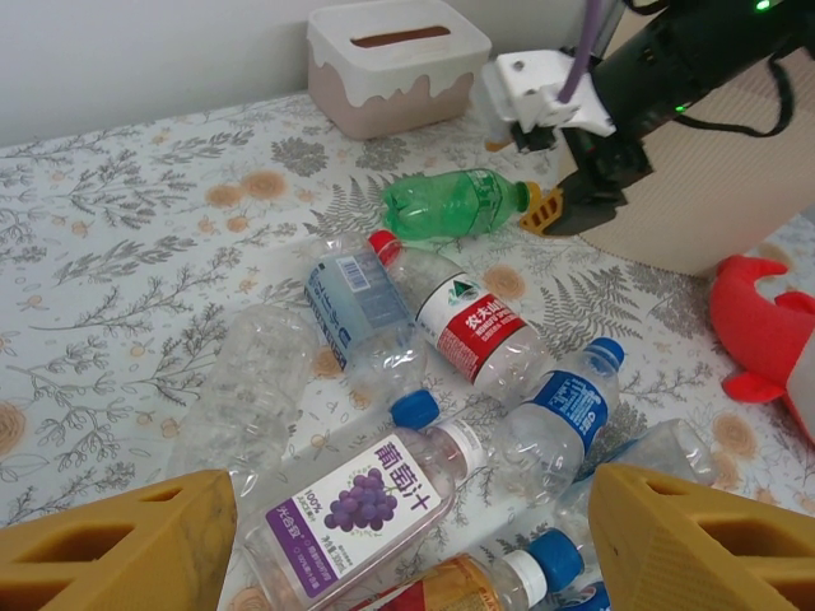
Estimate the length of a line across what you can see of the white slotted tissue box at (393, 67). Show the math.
True span: about 20.3 cm
Edges: (308, 78), (487, 55)
Span in the image = sqrt((487 - 308)^2 + (78 - 55)^2) = 180 px
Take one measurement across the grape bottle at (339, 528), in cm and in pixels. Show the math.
True span: about 15.4 cm
Edges: (259, 578), (479, 444)
Span in the image = sqrt((479 - 259)^2 + (578 - 444)^2) = 258 px
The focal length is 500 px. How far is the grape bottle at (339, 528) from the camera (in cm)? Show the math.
Depth = focal length * true span / span in the image = 500 * 15.4 / 258 = 29.8 cm
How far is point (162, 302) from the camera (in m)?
0.394
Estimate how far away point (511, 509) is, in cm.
35.4
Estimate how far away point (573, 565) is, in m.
0.302
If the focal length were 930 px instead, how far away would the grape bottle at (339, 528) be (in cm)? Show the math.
Depth = focal length * true span / span in the image = 930 * 15.4 / 258 = 55.5 cm
